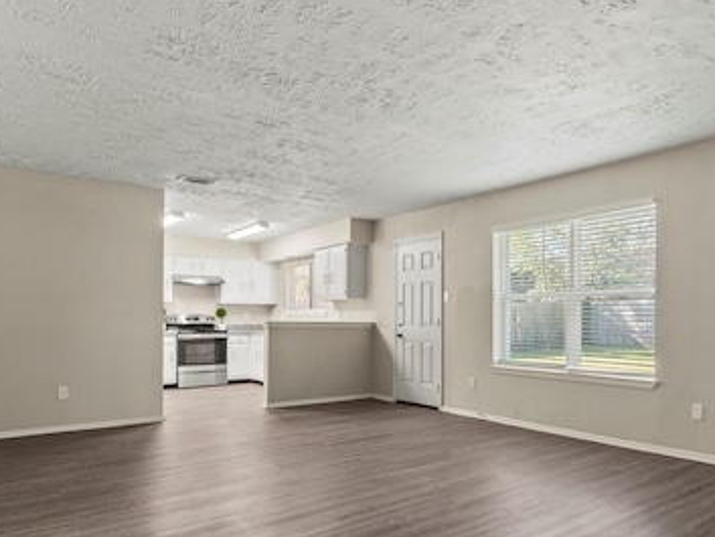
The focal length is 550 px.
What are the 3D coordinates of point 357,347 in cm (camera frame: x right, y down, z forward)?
(4, 111, 757)

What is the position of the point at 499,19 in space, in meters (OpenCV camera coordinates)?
(0.65, -1.10, 2.56)

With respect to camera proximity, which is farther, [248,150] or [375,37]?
[248,150]

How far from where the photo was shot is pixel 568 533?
2465 millimetres

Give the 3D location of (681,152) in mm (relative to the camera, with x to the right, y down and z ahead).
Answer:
(2510, -884, 4107)

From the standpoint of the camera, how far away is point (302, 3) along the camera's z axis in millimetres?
2559

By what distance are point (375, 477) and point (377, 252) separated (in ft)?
14.2

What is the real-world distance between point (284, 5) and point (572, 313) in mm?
3576

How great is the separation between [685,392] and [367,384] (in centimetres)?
448

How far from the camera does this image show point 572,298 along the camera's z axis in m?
4.87

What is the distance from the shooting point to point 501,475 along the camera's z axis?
354 centimetres

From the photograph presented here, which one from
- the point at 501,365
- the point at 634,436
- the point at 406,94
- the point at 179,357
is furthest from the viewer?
the point at 179,357

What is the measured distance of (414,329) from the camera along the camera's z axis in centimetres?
683

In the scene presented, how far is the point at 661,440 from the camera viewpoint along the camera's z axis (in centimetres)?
399

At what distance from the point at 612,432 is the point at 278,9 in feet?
13.0

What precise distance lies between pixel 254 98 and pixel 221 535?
8.23 feet

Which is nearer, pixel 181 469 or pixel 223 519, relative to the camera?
pixel 223 519

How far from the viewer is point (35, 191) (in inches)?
218

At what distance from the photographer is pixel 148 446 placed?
4712 millimetres

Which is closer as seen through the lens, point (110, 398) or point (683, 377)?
point (683, 377)

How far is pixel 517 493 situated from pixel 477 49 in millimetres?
2486

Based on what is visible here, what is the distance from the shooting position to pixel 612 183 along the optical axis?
461cm

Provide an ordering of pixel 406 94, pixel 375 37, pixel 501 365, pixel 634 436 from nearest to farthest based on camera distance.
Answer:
pixel 375 37
pixel 406 94
pixel 634 436
pixel 501 365
